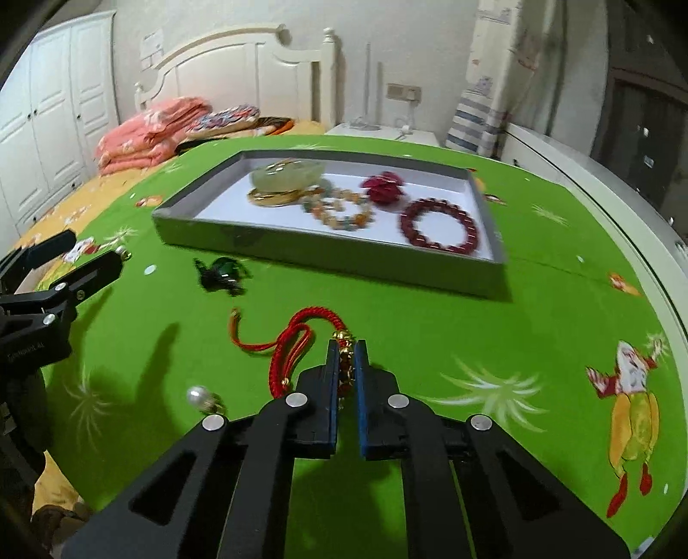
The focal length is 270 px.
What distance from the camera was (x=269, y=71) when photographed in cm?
103.8

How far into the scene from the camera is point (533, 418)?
0.346 ft

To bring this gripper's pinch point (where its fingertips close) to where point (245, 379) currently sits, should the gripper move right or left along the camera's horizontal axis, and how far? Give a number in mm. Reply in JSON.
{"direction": "left", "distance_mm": 54}

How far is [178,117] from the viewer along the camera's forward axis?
1003mm

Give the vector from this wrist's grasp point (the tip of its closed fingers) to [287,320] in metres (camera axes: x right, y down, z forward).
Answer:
(-0.036, -0.015, 0.026)

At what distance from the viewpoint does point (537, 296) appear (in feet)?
0.552

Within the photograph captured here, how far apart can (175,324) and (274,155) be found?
0.243m

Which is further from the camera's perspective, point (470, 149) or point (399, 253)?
point (470, 149)

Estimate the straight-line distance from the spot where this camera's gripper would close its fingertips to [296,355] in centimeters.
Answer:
2.8

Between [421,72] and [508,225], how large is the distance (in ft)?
4.041

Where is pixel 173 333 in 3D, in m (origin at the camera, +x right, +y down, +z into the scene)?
(-0.112, 0.032, 0.144)

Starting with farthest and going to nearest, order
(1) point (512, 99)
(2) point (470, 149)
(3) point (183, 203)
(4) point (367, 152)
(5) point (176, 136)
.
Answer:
(5) point (176, 136)
(2) point (470, 149)
(1) point (512, 99)
(4) point (367, 152)
(3) point (183, 203)

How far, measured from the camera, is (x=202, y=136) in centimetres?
90.0

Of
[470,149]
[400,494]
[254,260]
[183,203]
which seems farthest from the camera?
[470,149]

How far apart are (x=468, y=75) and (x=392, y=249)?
112.5 centimetres

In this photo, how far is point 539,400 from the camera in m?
0.112

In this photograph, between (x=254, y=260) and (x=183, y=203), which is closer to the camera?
(x=254, y=260)

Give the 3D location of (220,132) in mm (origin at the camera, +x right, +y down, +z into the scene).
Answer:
(-537, -650, 908)

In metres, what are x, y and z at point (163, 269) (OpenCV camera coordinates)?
(-0.155, -0.013, 0.187)

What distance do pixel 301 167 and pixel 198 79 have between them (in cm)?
165.5

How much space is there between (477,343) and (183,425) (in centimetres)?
17.2

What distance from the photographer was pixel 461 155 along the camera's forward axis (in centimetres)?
39.5

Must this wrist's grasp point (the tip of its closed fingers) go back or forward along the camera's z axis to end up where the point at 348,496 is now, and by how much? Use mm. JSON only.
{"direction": "back", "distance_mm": 42}

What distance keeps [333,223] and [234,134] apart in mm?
1027

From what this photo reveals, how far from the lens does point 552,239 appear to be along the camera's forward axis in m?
0.226

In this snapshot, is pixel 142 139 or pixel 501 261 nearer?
pixel 501 261

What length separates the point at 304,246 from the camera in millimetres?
172
